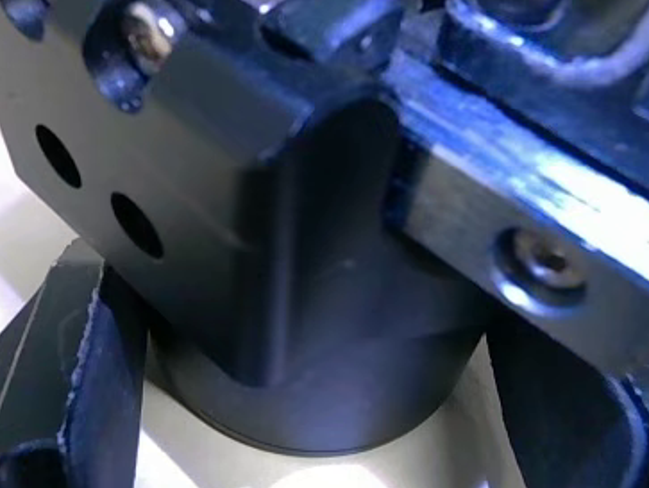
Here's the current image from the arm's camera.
1. What depth would a depth sensor at the camera report for the surface at (142, 347)? Reply in plain English.
The surface at (142, 347) has a depth from the camera of 3.1 in.
2. Depth reading at the surface at (140, 326)? Reply in plain English.
The distance from the camera to the surface at (140, 326) is 3.0 in.
3. Determine whether the surface at (415, 381) is located at a distance greater than 5.8 in from the camera.
No.
4. what is distance of the surface at (539, 372) to the camera
Reply in plain English.
The surface at (539, 372) sits 3.0 in from the camera.
5. Tell me the distance between the camera and the surface at (385, 281). Reply in plain English.
Relative to the camera, the surface at (385, 281) sits at a depth of 2.2 in.
6. Estimate depth: the surface at (508, 245). Reply in plain English.
From the look of it, the surface at (508, 245) is 1.9 in from the camera.
